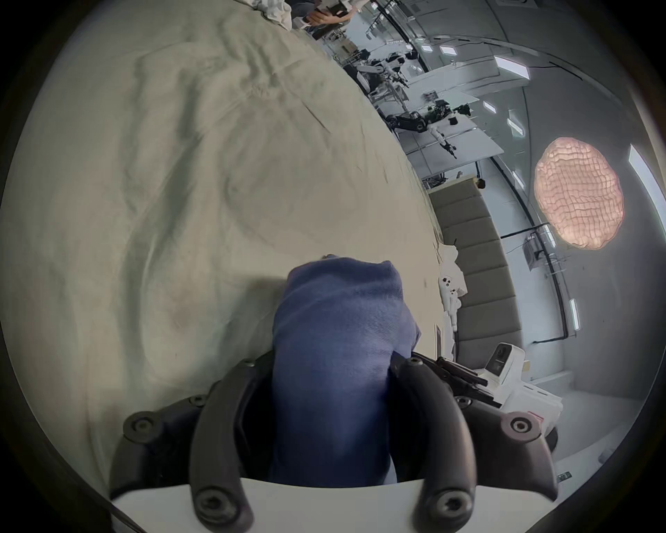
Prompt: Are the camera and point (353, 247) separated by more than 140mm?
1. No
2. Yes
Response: 2.

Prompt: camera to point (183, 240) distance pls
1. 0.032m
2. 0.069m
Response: 2.

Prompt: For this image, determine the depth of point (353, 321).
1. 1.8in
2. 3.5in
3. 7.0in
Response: 2.

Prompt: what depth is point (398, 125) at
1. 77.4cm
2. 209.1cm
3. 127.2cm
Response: 2.

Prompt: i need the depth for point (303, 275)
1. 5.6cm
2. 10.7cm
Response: 2.

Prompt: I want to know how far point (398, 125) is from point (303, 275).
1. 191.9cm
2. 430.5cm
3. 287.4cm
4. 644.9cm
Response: 3.

